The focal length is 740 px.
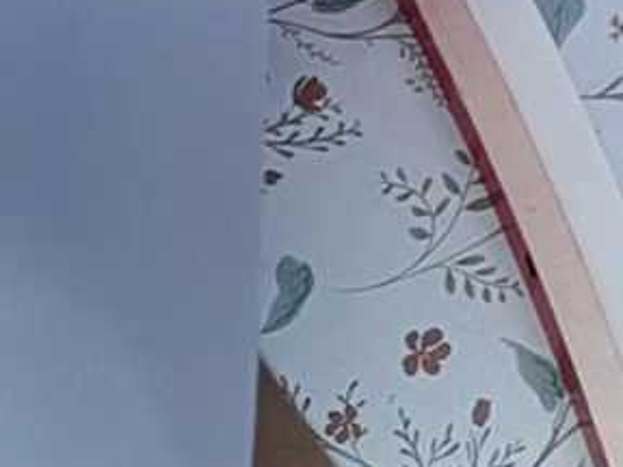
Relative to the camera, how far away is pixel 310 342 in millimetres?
241

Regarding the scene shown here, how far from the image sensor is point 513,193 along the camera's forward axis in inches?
8.74

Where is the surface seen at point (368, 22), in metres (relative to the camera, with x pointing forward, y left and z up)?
(0.240, -0.020, 0.070)

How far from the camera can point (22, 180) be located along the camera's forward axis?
8.91 inches

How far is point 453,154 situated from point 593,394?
0.300ft

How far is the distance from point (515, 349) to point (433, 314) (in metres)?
0.031

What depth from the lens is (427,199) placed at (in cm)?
24.1

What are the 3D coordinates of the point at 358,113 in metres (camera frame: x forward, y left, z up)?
(0.240, -0.015, 0.039)

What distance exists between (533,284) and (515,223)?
21 mm

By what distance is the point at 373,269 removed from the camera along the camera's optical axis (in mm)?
241

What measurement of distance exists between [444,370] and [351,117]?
0.089 meters

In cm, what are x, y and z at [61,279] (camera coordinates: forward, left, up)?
(22.8, 8.0, -1.6)

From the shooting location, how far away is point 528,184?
0.222m

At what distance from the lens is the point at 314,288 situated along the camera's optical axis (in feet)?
0.790

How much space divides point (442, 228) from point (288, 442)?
8.6 cm

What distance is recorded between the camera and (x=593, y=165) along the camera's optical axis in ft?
0.789

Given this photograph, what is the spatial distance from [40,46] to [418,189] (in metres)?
0.134

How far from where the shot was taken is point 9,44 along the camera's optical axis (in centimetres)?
22.6
